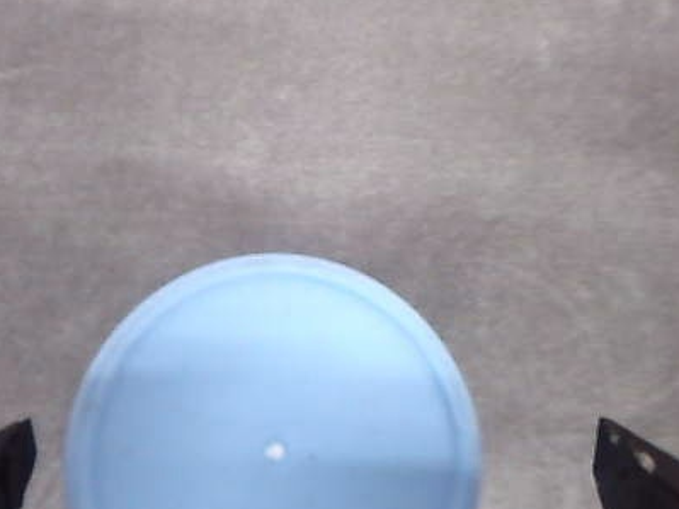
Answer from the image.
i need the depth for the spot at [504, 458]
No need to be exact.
22 cm
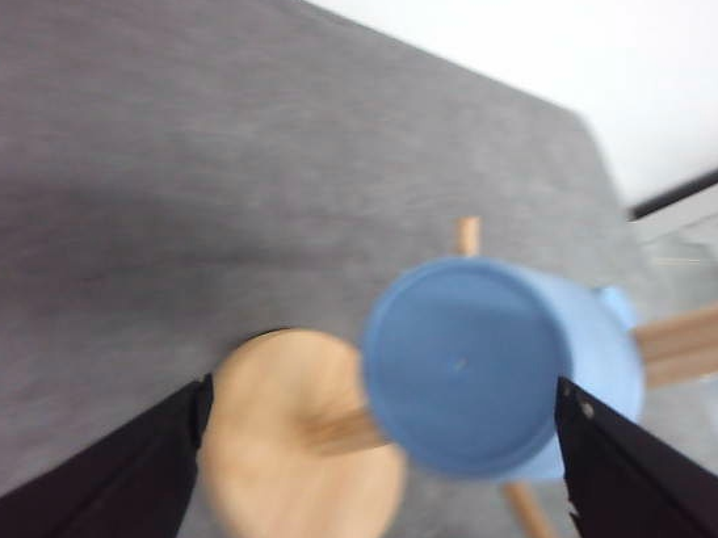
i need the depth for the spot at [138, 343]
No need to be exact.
35 cm
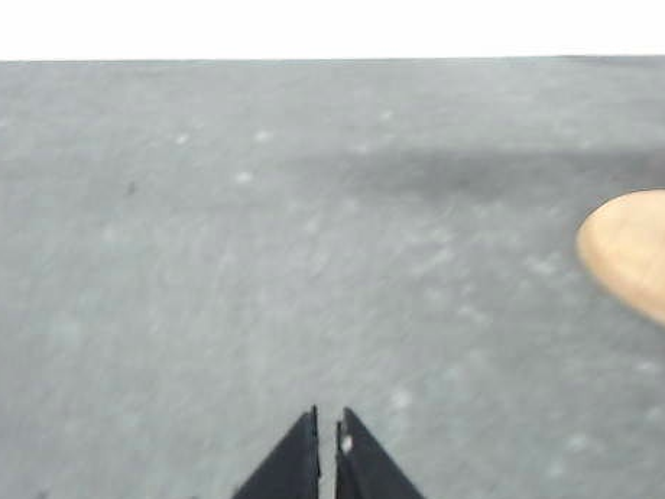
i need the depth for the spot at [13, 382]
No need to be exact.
30 cm
